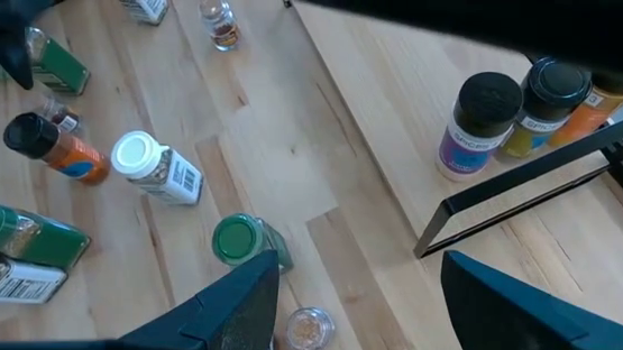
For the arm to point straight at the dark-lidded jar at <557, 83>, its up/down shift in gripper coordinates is 1.8 inches up.
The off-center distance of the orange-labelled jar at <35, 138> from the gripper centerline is 12.4 inches to the left.
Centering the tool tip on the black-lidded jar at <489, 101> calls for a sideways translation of 4.2 inches to the right.
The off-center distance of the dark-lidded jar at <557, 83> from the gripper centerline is 6.1 inches to the right.
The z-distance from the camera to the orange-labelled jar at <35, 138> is 14.7 inches.
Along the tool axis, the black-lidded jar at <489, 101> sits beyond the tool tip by 6.9 inches.
